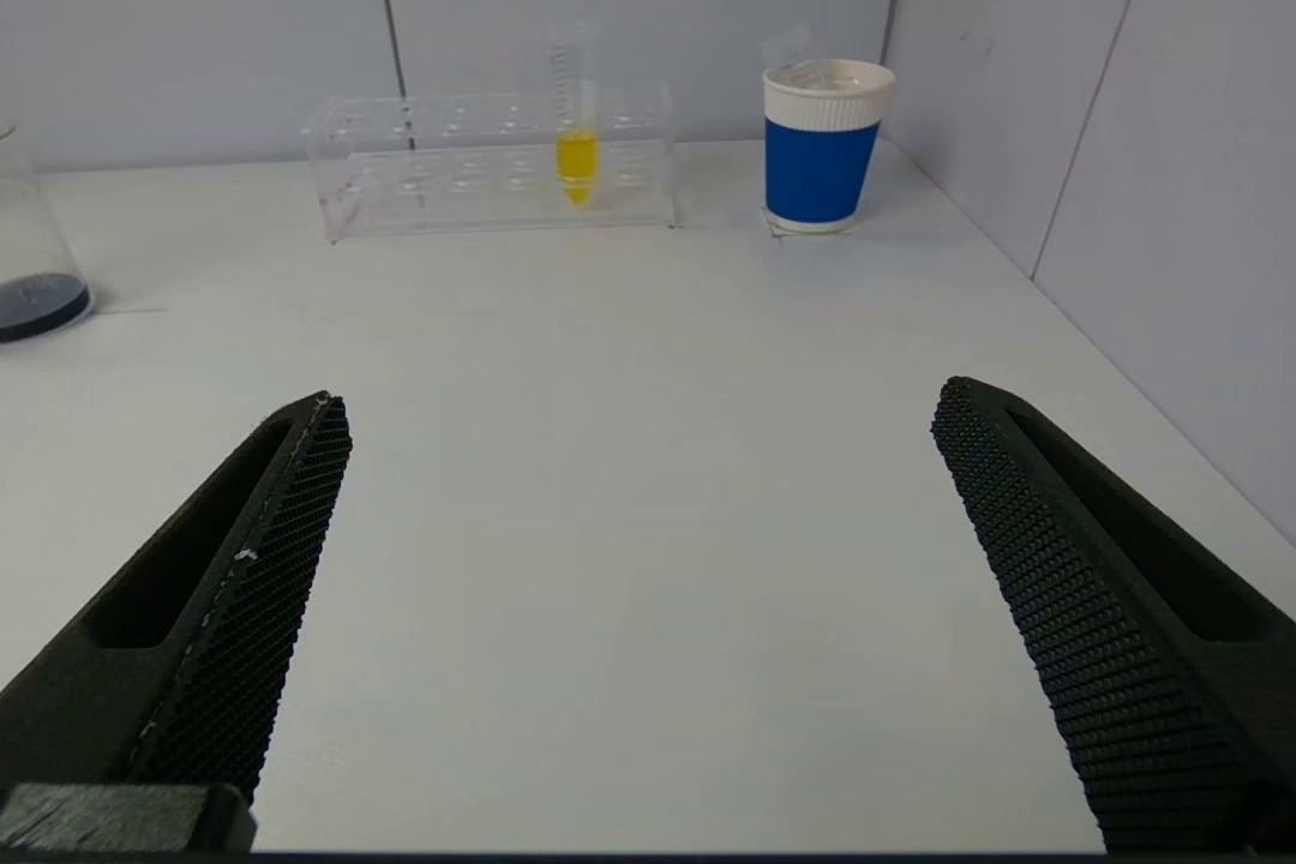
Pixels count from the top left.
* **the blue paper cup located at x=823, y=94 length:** 11 cm.
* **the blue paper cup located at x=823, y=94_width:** 6 cm.
